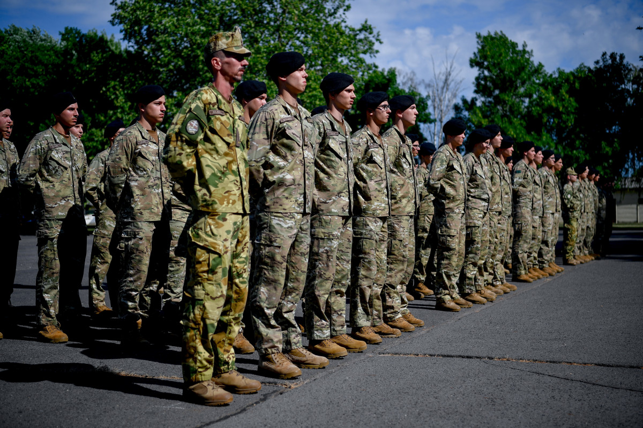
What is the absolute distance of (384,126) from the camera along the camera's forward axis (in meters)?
31.5

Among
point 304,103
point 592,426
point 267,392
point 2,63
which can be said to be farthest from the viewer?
point 2,63

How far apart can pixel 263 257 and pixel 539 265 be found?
894cm

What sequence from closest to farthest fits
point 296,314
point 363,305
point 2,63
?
point 363,305 → point 296,314 → point 2,63

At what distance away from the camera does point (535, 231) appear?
36.6ft

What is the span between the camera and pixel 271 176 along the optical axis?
448cm

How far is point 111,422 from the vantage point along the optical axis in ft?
11.0

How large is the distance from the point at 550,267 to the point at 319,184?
846 cm

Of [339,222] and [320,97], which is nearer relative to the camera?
[339,222]

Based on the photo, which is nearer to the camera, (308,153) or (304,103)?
(308,153)

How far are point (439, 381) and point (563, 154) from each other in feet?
110

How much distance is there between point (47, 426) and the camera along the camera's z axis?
10.9 feet

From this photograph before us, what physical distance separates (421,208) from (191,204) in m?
6.70

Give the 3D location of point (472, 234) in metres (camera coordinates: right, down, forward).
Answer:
(2.17, 0.29, 8.14)

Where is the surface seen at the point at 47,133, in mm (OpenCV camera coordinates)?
(-2895, -852, 5988)

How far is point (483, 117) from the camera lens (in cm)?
3809

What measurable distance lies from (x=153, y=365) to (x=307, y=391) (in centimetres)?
151

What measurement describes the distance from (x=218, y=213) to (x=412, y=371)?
203cm

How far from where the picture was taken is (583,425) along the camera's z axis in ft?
10.9

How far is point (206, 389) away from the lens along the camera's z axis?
143 inches

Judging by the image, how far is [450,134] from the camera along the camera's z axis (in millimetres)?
8148

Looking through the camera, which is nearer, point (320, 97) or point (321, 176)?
point (321, 176)

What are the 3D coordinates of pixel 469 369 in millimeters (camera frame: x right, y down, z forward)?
(1177, 1245, 4520)
